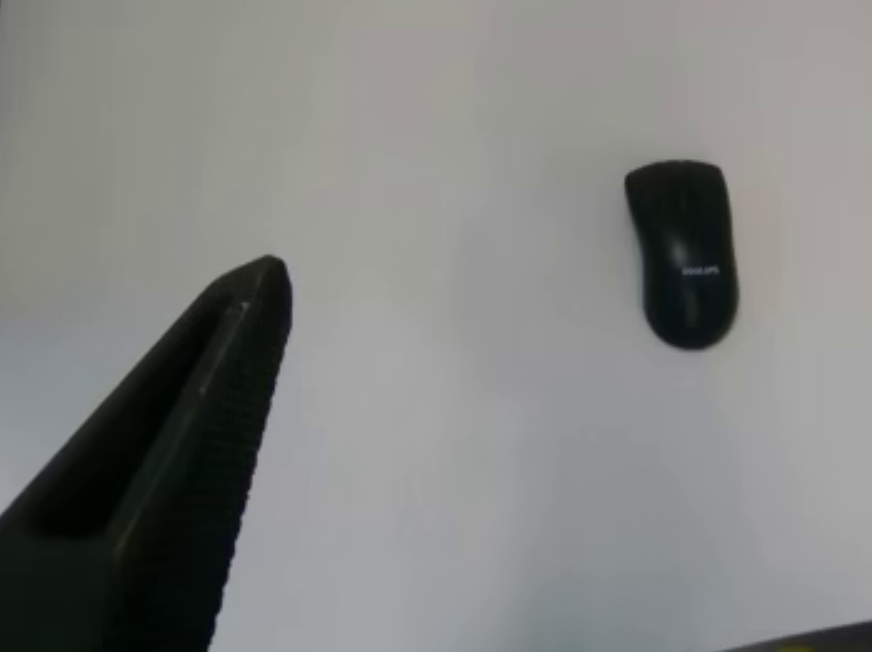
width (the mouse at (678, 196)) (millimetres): 50
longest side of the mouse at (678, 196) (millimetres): 110
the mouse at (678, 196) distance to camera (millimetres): 461
